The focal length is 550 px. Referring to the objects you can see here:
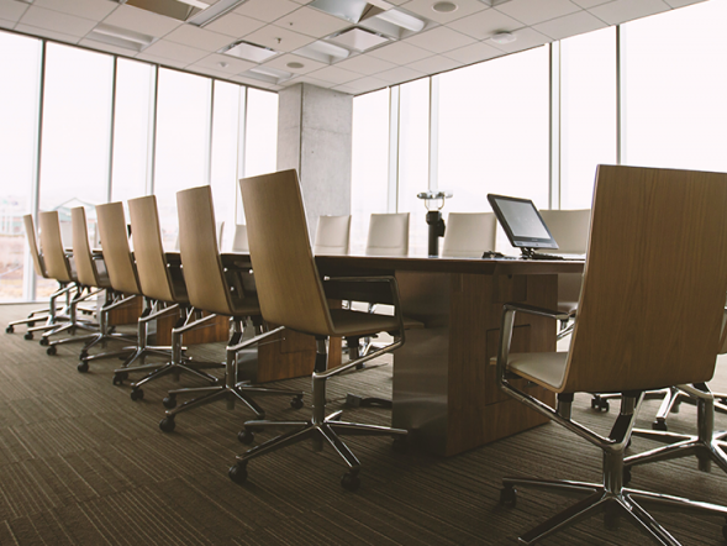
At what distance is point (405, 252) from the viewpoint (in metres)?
4.49

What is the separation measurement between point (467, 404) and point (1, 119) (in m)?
7.75

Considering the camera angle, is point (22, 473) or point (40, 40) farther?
point (40, 40)

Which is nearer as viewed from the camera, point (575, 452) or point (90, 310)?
point (575, 452)

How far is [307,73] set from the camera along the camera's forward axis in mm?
8125

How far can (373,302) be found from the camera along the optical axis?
2.65 meters

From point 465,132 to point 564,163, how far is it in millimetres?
1660

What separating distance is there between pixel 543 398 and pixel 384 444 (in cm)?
87

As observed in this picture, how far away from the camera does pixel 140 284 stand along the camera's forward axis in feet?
11.5

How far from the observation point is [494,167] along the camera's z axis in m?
7.24

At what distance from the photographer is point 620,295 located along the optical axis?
51.3 inches

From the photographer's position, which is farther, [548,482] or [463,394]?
[463,394]

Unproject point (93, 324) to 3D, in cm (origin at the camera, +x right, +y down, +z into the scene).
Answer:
(-259, 50, 561)

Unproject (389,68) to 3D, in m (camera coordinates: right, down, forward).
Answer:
(0.39, -2.85, 7.67)

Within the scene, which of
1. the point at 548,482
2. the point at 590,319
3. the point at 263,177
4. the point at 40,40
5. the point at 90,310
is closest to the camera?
the point at 590,319

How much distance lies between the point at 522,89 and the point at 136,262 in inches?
212

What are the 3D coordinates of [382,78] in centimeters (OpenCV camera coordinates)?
(31, -288, 816)

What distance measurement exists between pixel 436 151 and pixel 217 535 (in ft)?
22.5

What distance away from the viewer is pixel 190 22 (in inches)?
255

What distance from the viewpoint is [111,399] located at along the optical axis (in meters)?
3.14

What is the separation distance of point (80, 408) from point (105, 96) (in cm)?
646

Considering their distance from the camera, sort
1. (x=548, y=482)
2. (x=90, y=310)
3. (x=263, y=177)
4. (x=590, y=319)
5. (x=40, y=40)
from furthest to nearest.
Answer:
(x=40, y=40) > (x=90, y=310) > (x=263, y=177) > (x=548, y=482) > (x=590, y=319)

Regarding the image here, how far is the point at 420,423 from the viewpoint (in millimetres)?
2323
